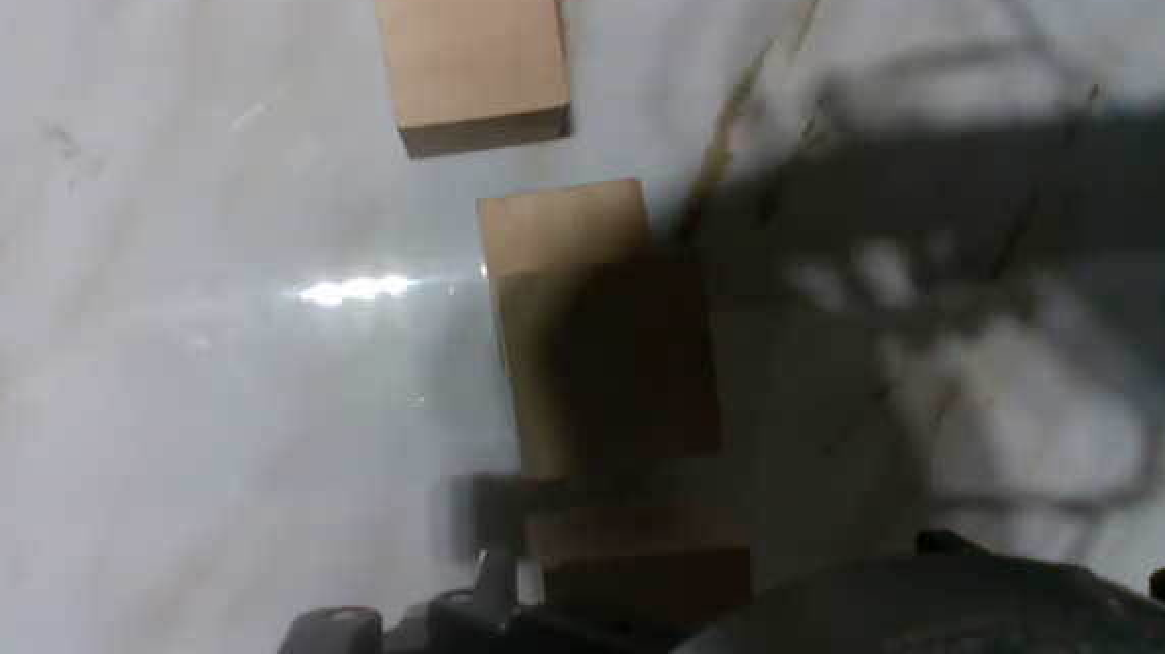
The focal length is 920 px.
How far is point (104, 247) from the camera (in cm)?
29.9
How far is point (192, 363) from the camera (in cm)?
30.2
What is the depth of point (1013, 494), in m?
0.328
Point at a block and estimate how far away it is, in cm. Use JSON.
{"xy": [467, 19], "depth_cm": 26.0}
